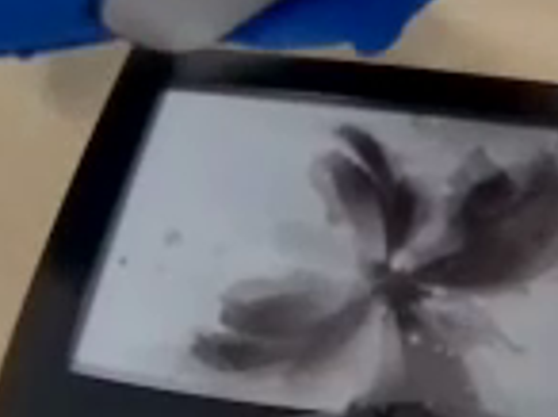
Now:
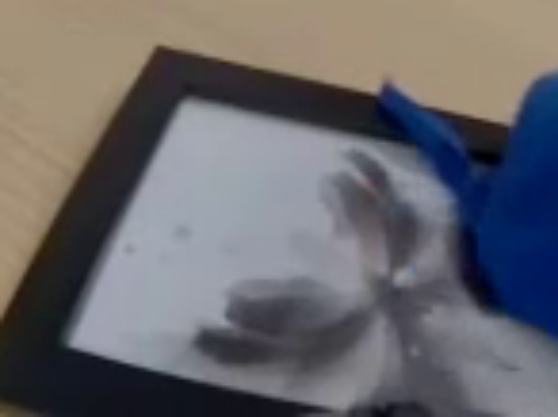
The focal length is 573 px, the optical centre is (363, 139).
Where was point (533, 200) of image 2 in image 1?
moved
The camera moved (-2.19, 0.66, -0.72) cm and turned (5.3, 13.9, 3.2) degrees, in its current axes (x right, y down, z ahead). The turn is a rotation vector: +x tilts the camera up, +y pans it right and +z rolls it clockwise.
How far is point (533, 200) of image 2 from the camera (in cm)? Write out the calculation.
In image 1: it moved, so can't triangulate
Depth ≈ 14.0 cm
